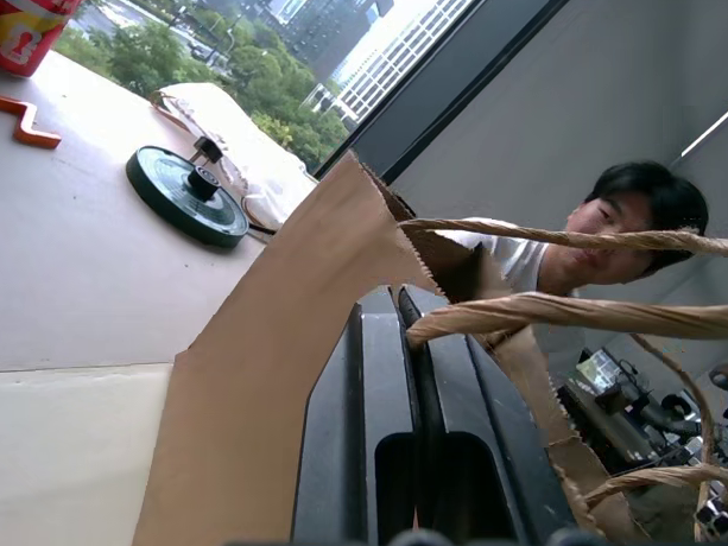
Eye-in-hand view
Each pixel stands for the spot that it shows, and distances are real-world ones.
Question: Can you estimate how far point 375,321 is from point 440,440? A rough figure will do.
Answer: 21 millimetres

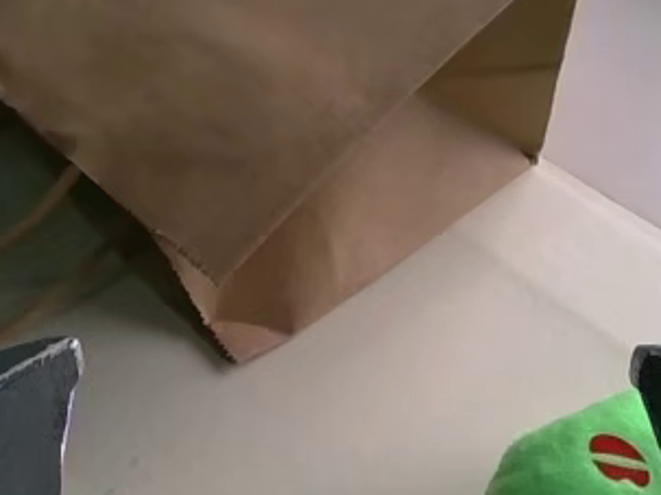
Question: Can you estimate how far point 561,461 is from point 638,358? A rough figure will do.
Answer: 93 millimetres

